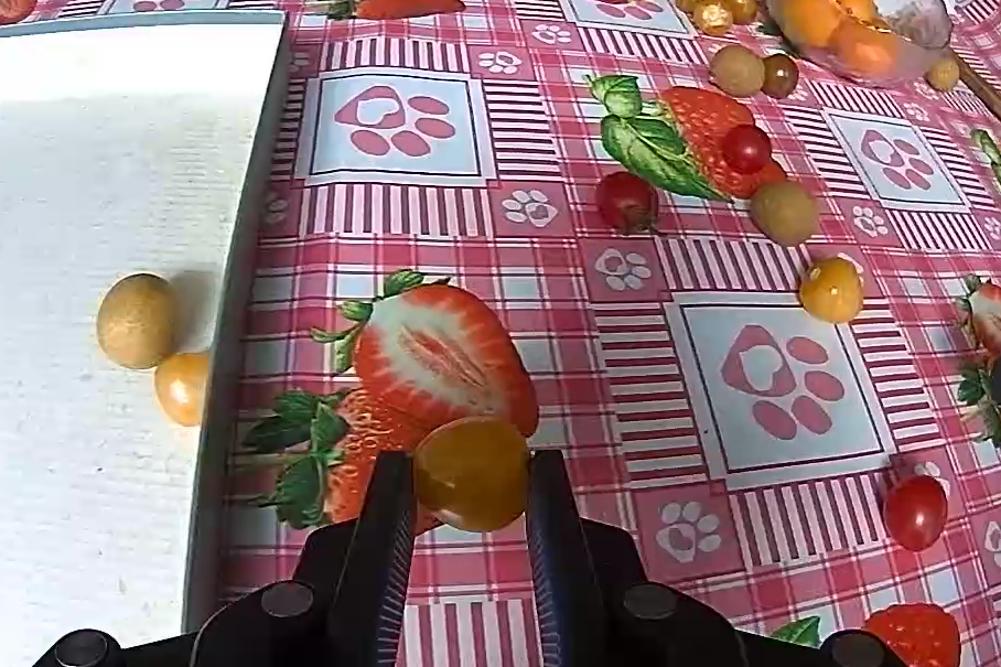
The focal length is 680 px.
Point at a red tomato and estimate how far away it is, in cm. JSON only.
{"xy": [914, 509], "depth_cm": 16.7}
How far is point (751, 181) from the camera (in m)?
0.269
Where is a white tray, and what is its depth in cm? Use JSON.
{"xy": [13, 490], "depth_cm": 15.5}
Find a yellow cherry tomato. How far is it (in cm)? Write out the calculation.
Position in the image: (473, 460)
Endpoints: (470, 417), (470, 530)
Apparent span = 530 - 417 = 113 px
Actual span ≈ 2.0 cm
Depth = focal length · actual span / apparent span = 680 · 2.0 / 113 = 12.0 cm
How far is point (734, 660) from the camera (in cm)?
6.3
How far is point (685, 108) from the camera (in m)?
0.295
